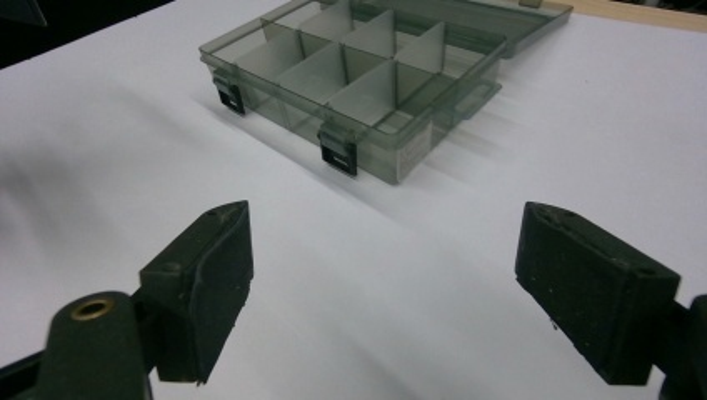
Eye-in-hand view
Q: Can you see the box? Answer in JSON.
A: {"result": true}
